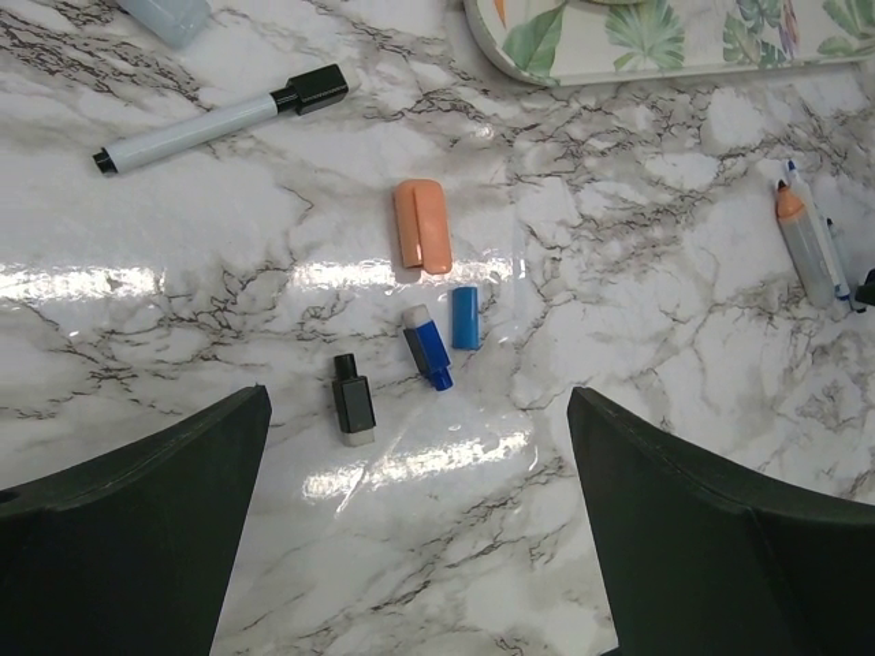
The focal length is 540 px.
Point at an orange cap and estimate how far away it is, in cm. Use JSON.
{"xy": [420, 204], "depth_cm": 24.1}
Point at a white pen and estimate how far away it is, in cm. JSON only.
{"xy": [308, 92], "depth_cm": 22.4}
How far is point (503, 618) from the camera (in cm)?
27.4
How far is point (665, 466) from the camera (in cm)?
9.0
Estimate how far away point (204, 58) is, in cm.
21.6
